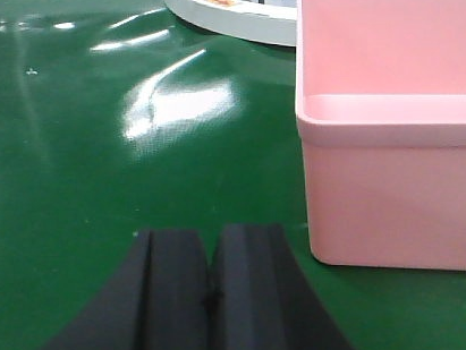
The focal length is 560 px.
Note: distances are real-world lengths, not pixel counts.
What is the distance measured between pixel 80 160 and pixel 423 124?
0.274 meters

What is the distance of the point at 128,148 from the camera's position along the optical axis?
45.7cm

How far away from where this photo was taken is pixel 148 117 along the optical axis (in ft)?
1.643

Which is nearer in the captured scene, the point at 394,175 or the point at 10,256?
the point at 394,175

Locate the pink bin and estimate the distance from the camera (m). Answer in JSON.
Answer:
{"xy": [438, 126], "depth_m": 0.269}

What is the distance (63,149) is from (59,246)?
0.406 ft

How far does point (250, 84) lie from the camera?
54.5 cm

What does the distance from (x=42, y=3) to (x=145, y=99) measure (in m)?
0.407

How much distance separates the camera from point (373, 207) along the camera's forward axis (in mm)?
305

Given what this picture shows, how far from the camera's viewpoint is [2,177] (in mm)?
428

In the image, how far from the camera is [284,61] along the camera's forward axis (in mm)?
588

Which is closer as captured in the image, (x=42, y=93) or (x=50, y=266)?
(x=50, y=266)

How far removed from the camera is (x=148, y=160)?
0.439 metres

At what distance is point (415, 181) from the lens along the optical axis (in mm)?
292

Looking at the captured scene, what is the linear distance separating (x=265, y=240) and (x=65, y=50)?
0.606m

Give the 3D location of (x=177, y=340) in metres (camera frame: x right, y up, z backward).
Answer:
(-0.009, -0.026, -0.090)

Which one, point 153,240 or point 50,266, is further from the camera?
point 50,266

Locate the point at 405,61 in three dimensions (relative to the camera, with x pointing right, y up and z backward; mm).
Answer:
(149, 98, -487)
